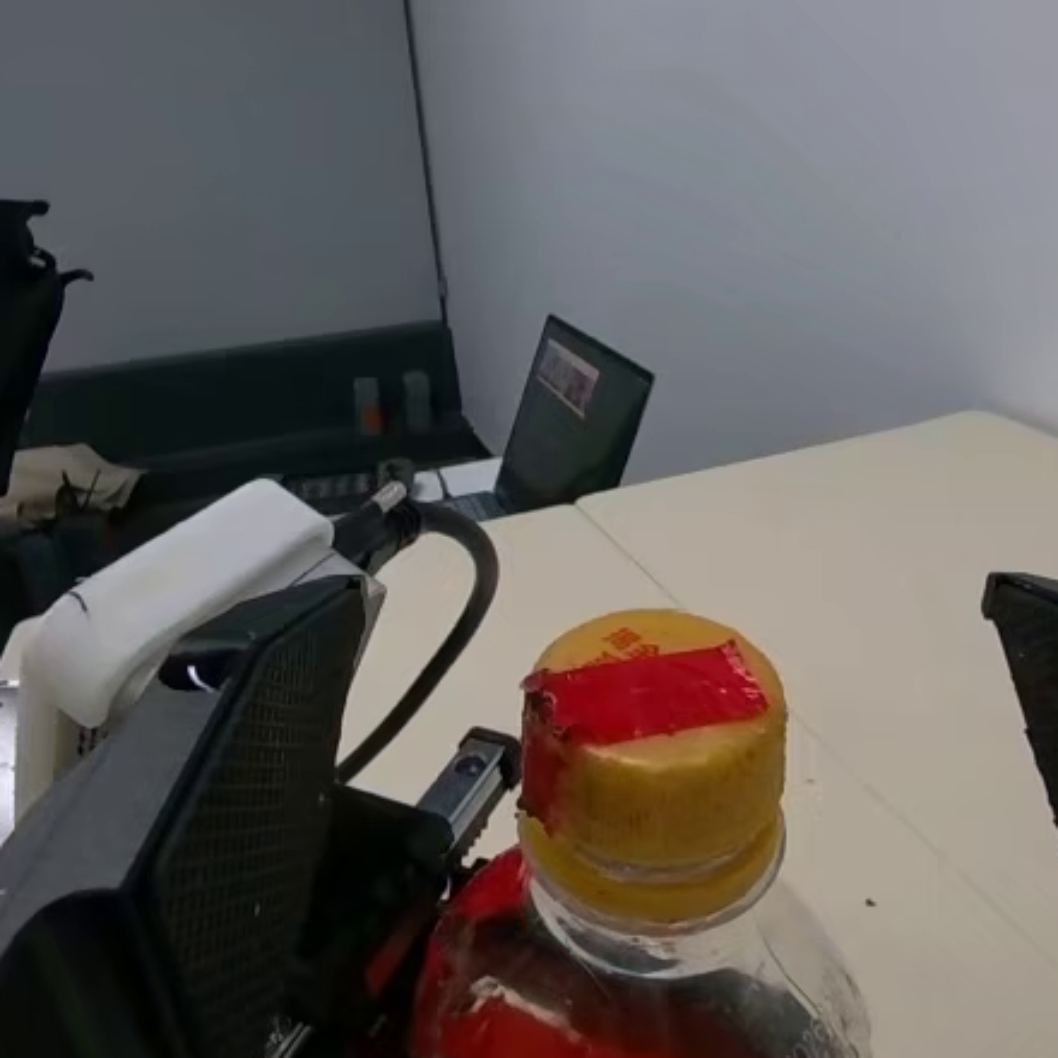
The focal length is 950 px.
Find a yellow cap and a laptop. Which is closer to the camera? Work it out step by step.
Yellow cap: at (669, 825), depth: about 9.4 cm
Laptop: at (583, 393), depth: about 94.8 cm
Compare the depths: 9.4 < 94.8
Closer to the camera: yellow cap
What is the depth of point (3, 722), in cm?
20.8
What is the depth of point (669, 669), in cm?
10.3
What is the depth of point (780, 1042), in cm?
11.3
